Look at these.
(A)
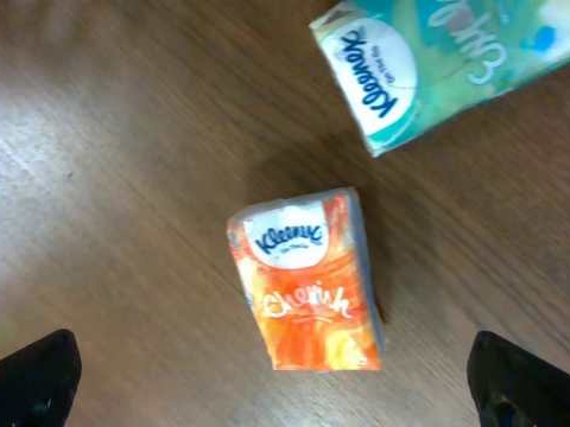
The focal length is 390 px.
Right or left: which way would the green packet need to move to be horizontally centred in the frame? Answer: Left
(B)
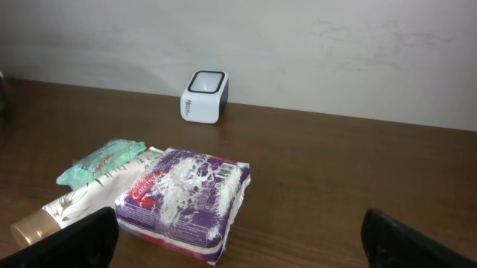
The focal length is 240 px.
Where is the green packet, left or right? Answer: Left
